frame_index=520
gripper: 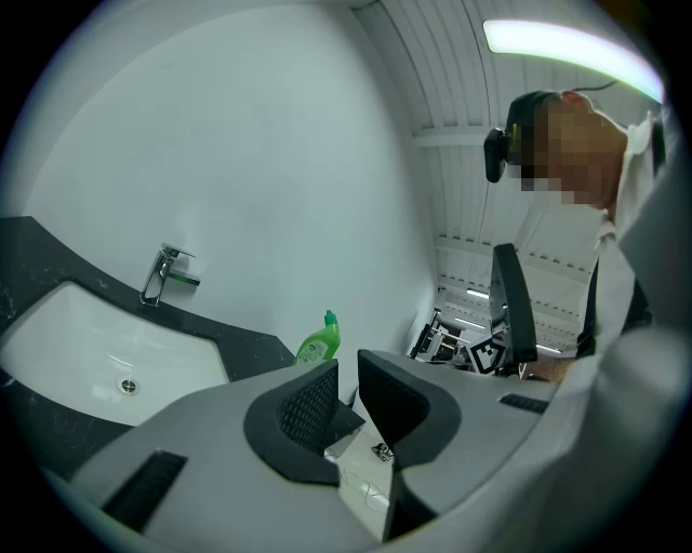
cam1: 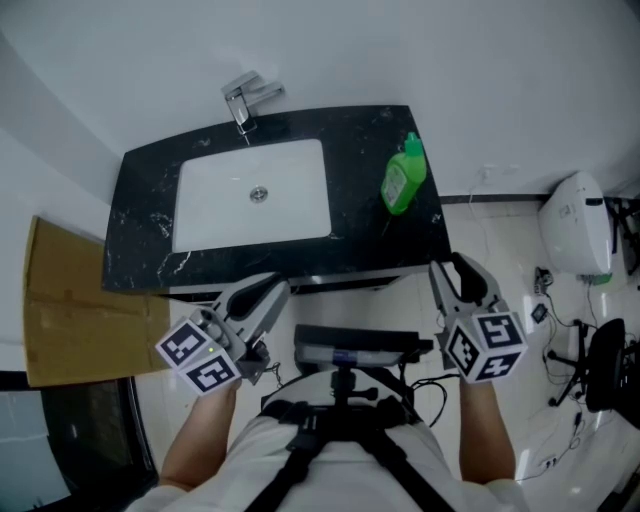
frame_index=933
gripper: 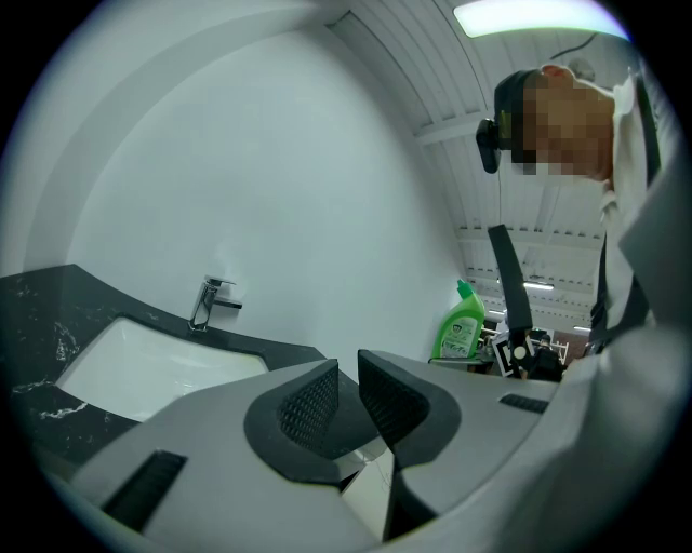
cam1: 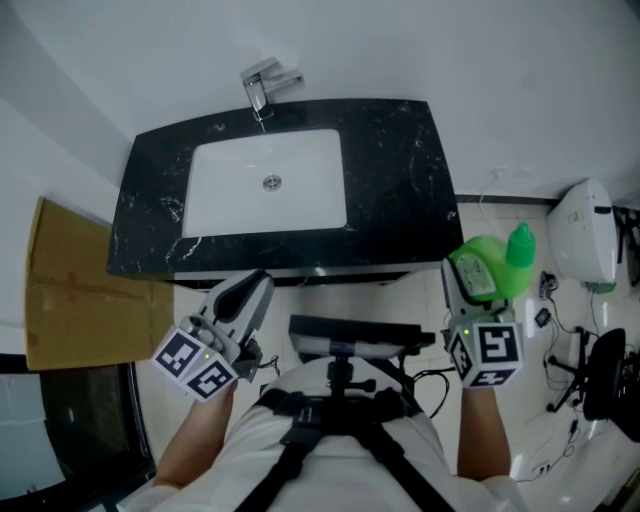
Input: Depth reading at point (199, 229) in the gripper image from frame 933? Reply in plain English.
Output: Measured from the camera, point (199, 229) in the gripper image from frame 933 is 39.9 cm away.
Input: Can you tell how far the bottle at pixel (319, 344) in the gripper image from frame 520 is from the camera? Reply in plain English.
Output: The bottle at pixel (319, 344) in the gripper image from frame 520 sits 37.7 cm from the camera.
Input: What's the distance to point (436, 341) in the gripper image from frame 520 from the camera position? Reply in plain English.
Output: In camera coordinates, point (436, 341) in the gripper image from frame 520 has a depth of 339.7 cm.
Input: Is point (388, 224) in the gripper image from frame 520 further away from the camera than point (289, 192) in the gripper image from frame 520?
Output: Yep
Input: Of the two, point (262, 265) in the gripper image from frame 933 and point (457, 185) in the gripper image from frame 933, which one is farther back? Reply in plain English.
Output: As for point (262, 265) in the gripper image from frame 933 and point (457, 185) in the gripper image from frame 933, the farther away is point (457, 185) in the gripper image from frame 933.
